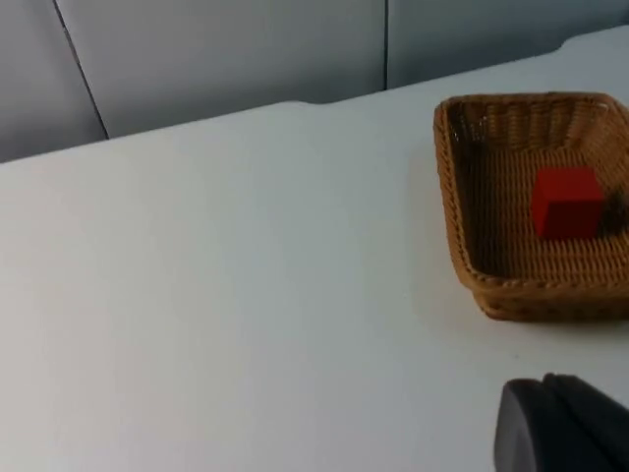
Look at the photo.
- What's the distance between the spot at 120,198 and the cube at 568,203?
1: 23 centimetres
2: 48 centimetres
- 2
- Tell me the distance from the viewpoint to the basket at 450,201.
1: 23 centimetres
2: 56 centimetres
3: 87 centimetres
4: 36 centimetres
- 2
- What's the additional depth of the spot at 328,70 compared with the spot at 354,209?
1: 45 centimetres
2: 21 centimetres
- 2
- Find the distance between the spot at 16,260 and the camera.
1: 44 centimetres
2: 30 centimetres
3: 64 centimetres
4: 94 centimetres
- 3
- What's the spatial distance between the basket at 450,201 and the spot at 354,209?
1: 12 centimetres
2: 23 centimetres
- 1
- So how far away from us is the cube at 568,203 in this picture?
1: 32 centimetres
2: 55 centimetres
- 2
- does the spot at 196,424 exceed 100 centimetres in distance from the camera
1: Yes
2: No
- 2
